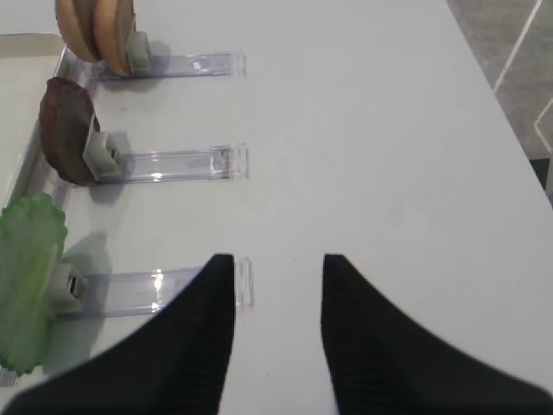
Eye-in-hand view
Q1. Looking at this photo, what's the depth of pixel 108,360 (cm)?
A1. Around 6.7 cm

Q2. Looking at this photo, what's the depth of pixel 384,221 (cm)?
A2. Around 37.2 cm

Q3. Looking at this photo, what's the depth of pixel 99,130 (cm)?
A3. Around 40.1 cm

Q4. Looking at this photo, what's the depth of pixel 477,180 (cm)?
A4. Around 39.6 cm

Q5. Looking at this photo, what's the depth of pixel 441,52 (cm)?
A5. Around 50.4 cm

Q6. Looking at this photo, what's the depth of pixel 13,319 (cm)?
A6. Around 25.6 cm

